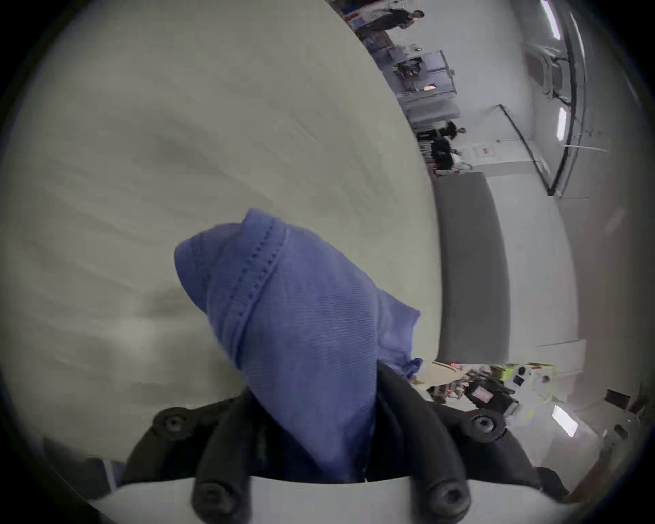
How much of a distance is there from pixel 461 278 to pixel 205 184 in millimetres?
1430

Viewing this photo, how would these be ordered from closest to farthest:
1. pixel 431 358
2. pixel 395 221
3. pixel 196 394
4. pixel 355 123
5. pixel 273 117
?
1. pixel 196 394
2. pixel 273 117
3. pixel 355 123
4. pixel 395 221
5. pixel 431 358

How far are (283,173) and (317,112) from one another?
15.5 cm

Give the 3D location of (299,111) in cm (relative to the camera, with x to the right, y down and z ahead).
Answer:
(-4.0, -21.3, 21.8)

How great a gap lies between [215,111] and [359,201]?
10.49 inches

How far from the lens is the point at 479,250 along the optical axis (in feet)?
3.58

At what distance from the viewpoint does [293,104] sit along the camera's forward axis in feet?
0.69

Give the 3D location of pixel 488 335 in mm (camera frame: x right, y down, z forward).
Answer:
(1009, 457, 896)

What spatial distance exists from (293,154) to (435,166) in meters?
5.53

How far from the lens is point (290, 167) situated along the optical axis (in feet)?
0.68

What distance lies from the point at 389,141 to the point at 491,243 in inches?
43.21

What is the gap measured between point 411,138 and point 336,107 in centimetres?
103.5

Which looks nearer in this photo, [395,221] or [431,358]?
[395,221]

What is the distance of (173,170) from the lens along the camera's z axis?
0.11m

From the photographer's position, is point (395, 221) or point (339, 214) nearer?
point (339, 214)

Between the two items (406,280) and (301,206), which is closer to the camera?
(301,206)

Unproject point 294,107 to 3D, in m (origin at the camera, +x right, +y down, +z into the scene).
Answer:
(-0.046, -0.214, 0.211)

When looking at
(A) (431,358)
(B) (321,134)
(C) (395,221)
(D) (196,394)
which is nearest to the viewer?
(D) (196,394)

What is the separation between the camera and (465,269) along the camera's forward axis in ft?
3.68

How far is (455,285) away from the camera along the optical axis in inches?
44.79

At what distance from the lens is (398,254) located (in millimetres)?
490

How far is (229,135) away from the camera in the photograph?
5.66 inches

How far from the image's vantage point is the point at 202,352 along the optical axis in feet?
0.40
